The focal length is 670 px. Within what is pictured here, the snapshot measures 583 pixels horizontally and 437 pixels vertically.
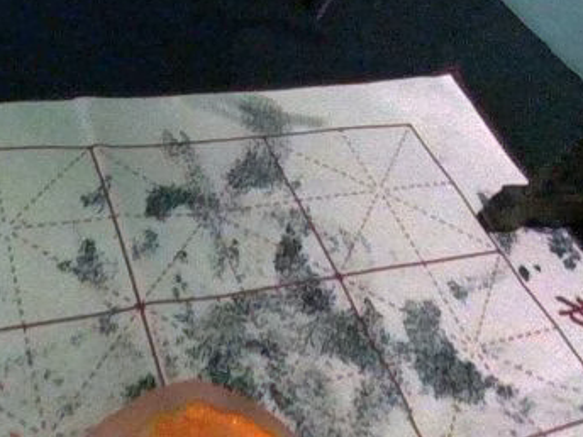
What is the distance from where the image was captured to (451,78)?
1.543 ft

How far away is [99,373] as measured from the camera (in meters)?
0.25

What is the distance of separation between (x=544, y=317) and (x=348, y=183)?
119 millimetres

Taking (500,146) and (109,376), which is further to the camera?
(500,146)

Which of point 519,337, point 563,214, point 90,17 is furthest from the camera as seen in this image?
point 90,17

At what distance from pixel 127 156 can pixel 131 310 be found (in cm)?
9.6

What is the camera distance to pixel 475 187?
1.313 feet

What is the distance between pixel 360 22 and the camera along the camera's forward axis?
490 millimetres

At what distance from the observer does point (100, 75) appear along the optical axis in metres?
0.38

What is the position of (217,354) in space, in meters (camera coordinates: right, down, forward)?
(-0.031, 0.057, 0.276)

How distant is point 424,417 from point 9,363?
0.17 meters

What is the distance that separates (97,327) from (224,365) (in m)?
0.06

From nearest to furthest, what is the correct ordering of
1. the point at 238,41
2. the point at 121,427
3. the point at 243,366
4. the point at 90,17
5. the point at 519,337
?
the point at 121,427 → the point at 243,366 → the point at 519,337 → the point at 90,17 → the point at 238,41

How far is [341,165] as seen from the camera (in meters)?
0.38

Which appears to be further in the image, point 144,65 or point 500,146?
point 500,146

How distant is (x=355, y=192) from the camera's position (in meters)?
0.37

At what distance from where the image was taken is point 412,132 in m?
0.42

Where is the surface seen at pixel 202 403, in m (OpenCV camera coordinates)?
(-0.033, 0.069, 0.242)

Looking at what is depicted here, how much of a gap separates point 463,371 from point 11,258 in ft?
0.68

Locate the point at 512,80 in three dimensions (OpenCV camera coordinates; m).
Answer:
(0.148, -0.092, 0.490)

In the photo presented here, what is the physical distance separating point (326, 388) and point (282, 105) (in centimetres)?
18.7

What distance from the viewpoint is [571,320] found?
0.35 meters
